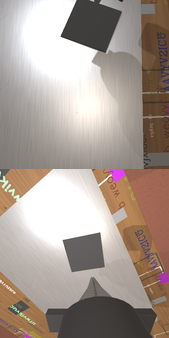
(1) Checking: how far is the surface at (15, 294) from my camera right now?
Solution: Somewhere near 0.270 m.
(2) Checking: how far is the tile at (85, 252) from my camera right now?
Solution: Somewhere near 0.207 m.
(3) Checking: how far is the surface at (65, 265) from my camera right now?
Solution: Somewhere near 0.225 m.
(4) Checking: how far is the surface at (53, 194) from my camera right now?
Solution: Somewhere near 0.168 m.
(5) Checking: how far is the surface at (37, 230) from my camera right now?
Solution: Somewhere near 0.194 m.
(6) Checking: how far is the surface at (18, 311) from my camera right now?
Solution: Somewhere near 0.298 m.
(7) How far is the surface at (90, 236) from me, looking through this camera?
Solution: 0.193 m.
(8) the camera and the surface at (140, 212) more than 0.12 m apart? Answer yes or no.
Solution: Yes
